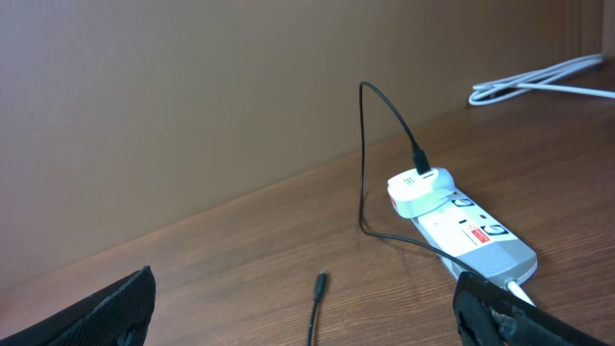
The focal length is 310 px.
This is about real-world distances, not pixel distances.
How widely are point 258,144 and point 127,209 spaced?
32.3cm

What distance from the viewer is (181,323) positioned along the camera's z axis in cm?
39.1

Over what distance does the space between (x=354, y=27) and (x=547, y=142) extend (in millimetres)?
342

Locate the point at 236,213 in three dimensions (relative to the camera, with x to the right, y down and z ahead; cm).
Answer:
(-13.0, 8.0, 60.0)

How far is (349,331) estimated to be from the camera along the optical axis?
0.944 feet

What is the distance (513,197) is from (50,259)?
2.995 ft

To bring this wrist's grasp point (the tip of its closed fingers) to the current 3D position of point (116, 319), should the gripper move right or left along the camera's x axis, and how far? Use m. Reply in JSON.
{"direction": "left", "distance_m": 0.046}

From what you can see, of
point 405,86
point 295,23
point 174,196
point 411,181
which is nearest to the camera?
point 411,181

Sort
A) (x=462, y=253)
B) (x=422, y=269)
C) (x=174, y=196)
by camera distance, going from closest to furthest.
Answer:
(x=462, y=253)
(x=422, y=269)
(x=174, y=196)

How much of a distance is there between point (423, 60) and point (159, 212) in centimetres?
61.5

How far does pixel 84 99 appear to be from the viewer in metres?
0.566

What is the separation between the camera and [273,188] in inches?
24.99

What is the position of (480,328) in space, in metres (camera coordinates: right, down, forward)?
(0.047, 0.041, 0.082)

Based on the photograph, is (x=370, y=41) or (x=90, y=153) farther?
(x=90, y=153)

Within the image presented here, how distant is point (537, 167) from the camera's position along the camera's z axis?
0.376 meters

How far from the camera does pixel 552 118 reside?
17.81 inches

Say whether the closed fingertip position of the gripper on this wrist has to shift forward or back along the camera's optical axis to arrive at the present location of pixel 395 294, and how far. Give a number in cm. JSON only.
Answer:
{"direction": "forward", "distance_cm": 20.7}

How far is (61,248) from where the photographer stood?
2.296 feet

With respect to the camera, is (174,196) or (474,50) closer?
(474,50)

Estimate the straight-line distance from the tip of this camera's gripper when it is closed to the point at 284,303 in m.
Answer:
0.281

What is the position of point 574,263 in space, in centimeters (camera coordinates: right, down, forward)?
(22.5, 7.6, 25.7)

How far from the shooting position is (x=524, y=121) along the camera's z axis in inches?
18.67

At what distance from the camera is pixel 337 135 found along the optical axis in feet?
2.032

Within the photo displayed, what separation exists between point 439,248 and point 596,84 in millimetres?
428

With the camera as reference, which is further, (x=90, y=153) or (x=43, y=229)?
(x=43, y=229)

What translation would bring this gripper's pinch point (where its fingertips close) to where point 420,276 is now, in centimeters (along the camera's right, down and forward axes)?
(11.6, 6.9, 21.4)

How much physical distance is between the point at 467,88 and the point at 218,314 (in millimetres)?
575
